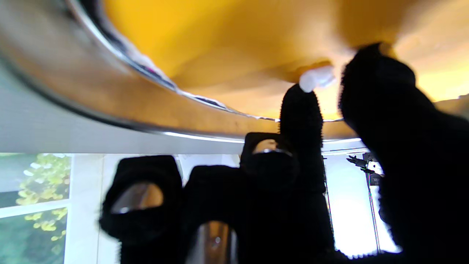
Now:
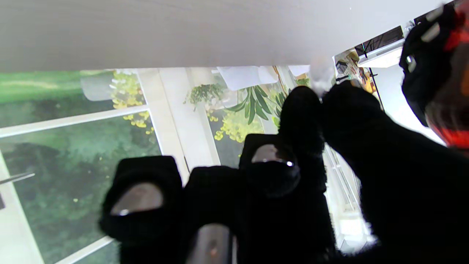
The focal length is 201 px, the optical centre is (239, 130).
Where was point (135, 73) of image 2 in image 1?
[69, 156]
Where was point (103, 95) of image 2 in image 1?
[8, 185]
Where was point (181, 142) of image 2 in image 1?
[98, 252]
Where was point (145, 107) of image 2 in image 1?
[65, 202]
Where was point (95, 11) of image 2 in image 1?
[24, 134]
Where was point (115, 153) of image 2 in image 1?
out of view
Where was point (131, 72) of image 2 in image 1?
[65, 155]
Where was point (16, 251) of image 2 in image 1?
out of view
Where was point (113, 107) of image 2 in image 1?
[16, 202]
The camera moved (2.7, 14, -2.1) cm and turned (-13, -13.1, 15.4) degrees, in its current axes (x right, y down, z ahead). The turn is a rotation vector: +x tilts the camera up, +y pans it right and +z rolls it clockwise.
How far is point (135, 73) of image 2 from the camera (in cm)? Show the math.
In image 1: (69, 156)
Lens distortion: small
Without the rotation = (69, 156) rotated by (13, 13.1, -15.4) degrees = (143, 142)
Disparity in y = 142 - 73 = 69 px
Pixels from centre = 142 - 130 = 12 px
Depth = (focal length · move down - pixels from centre · move ahead) / disparity = (201 · 14 - 12 · (-2.1)) / 69 = (2814 - (-25.2)) / 69 = 2839.2 / 69 = 41.1 cm
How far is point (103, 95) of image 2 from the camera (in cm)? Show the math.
In image 1: (8, 185)
Lens distortion: too large to triangulate
Depth ≈ 36.2 cm
